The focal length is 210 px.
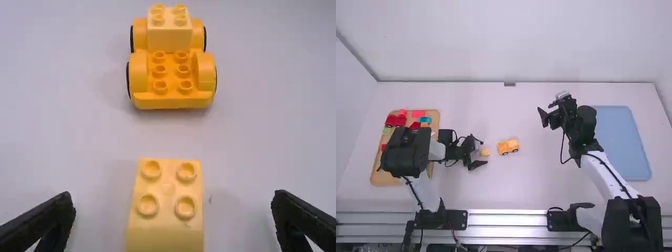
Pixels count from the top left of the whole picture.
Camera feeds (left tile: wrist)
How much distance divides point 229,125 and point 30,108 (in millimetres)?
144

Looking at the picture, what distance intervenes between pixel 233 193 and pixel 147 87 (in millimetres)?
83

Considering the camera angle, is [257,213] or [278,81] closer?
[257,213]

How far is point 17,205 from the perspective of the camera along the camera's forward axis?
0.108 meters

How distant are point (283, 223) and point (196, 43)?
0.432ft

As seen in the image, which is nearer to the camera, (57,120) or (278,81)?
(57,120)

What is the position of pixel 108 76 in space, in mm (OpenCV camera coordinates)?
(-53, -43, 170)

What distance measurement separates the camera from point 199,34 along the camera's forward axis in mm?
157

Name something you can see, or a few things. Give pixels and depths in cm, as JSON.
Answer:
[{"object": "yellow block", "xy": [166, 204], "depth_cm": 8.7}]

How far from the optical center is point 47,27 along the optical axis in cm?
21.0

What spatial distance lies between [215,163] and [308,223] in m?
0.061

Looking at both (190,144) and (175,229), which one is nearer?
(175,229)

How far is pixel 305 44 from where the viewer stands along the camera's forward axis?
210 mm

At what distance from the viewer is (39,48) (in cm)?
18.9

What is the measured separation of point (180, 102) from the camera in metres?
0.133

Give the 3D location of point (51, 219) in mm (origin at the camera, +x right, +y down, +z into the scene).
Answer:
(-46, 35, 77)

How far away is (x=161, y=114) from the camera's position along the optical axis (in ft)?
0.486

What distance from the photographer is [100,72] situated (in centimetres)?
17.2
